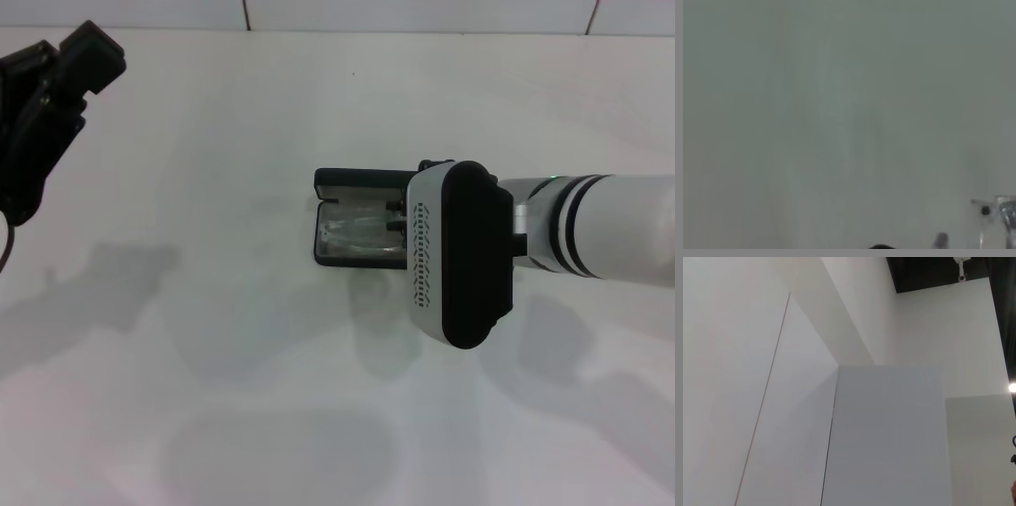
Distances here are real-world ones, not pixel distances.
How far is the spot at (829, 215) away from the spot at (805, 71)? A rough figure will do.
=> 2 inches.
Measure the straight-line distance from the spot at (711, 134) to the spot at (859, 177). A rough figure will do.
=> 2 inches.
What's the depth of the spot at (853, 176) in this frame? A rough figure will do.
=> 11 inches.
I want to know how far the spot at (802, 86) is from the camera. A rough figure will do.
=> 10 inches.
